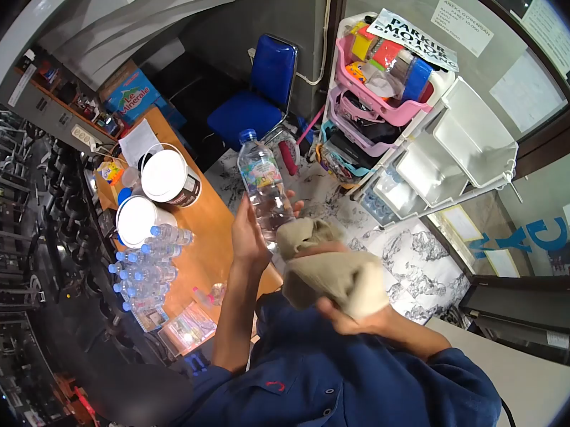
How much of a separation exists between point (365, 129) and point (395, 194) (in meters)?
0.551

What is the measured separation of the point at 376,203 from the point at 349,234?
32.3 centimetres

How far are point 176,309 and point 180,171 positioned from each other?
1.921 feet

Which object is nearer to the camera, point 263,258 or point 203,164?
point 263,258

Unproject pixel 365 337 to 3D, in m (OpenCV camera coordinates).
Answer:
(0.151, 0.231, 0.345)

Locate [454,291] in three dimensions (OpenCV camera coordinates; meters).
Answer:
(1.638, 0.747, 1.549)

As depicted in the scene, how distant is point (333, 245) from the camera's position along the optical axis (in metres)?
0.248

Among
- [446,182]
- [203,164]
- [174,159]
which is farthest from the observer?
[203,164]

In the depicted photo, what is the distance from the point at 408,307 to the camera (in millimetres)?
1516

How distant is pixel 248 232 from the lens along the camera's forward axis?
14.86 inches

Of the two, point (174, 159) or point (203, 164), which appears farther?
point (203, 164)

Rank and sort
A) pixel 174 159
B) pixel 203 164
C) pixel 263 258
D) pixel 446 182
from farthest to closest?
pixel 203 164 > pixel 446 182 > pixel 174 159 > pixel 263 258

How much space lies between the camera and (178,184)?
70.7cm

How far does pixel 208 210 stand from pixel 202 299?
0.376 metres

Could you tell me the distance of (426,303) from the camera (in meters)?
1.532

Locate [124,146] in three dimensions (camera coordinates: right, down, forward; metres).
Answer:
(-0.957, -0.403, 1.009)

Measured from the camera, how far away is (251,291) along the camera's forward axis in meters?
0.393

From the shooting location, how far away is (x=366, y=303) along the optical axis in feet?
0.700

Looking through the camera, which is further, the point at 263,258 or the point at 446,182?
the point at 446,182

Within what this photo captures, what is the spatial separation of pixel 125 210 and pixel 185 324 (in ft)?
1.765

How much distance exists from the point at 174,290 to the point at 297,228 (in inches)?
31.99

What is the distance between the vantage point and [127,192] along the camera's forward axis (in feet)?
2.644

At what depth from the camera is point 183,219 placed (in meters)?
0.890
